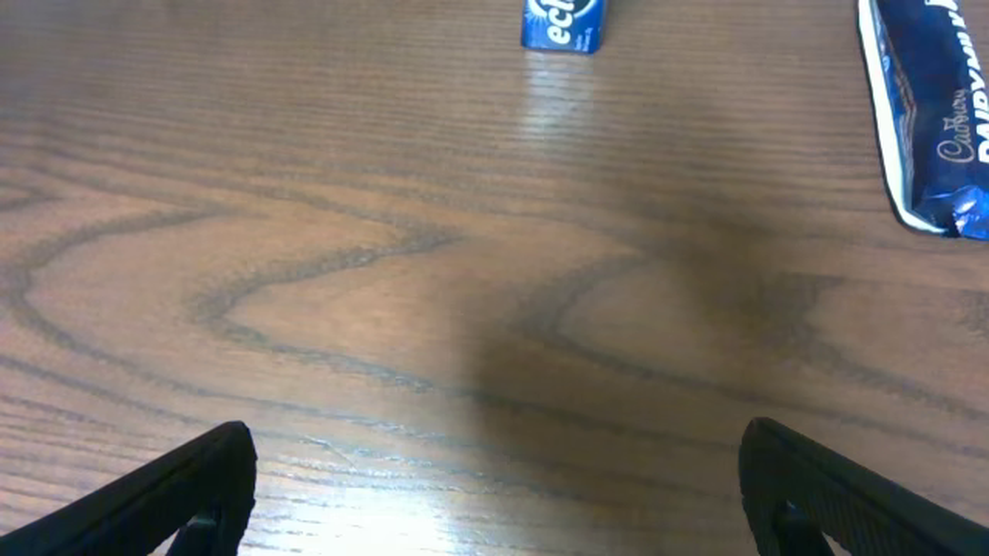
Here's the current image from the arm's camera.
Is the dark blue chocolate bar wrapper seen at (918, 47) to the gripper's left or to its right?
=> right
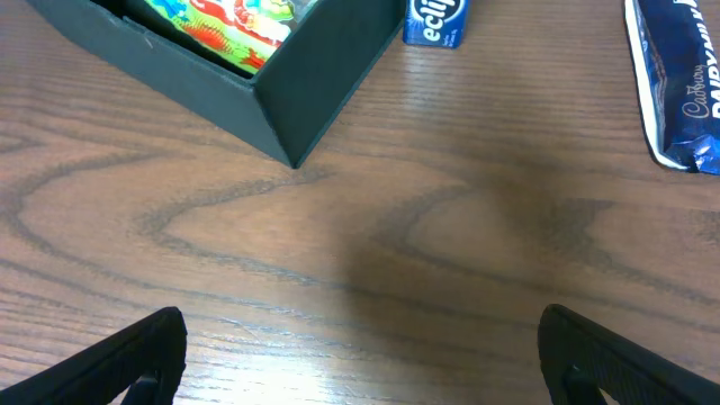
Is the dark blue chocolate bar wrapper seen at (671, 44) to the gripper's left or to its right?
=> right
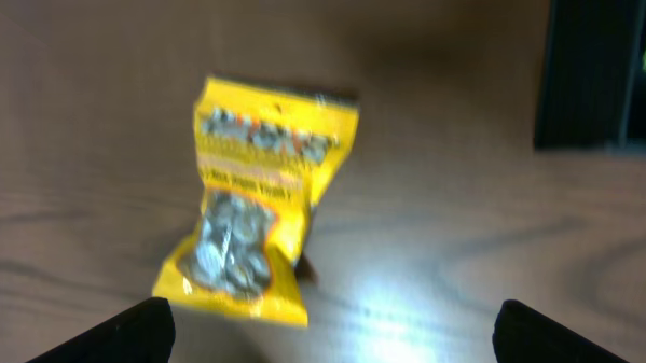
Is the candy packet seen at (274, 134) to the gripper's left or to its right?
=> left
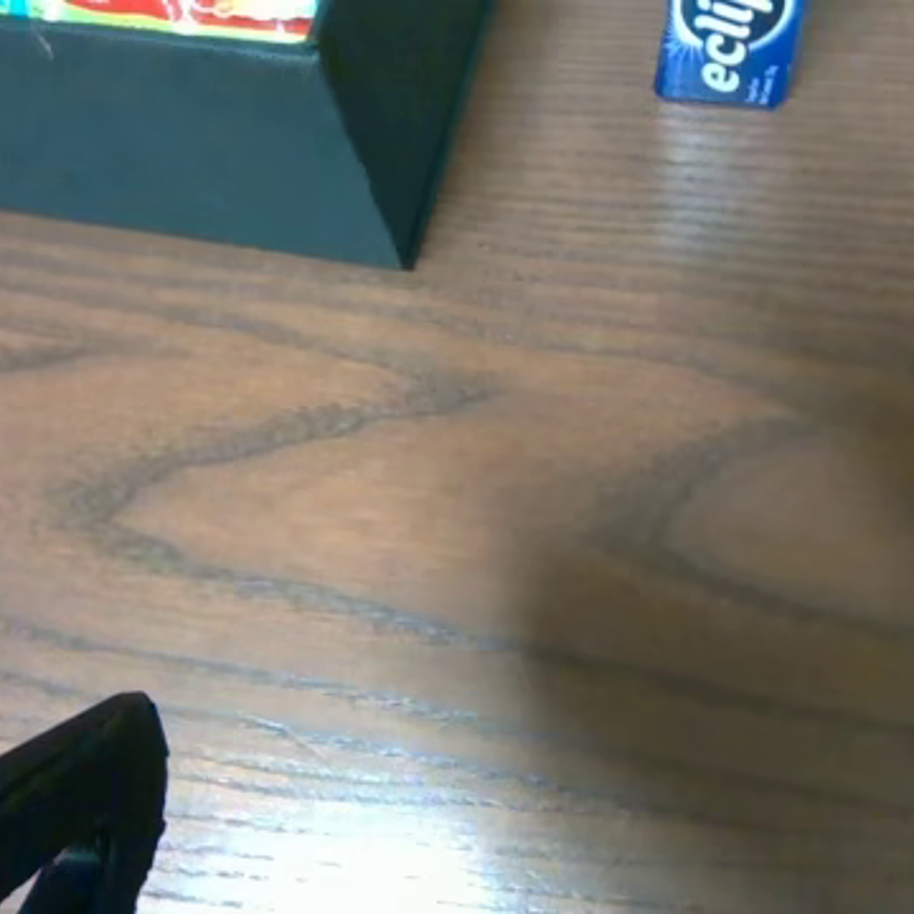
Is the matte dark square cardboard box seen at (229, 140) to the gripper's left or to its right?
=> left
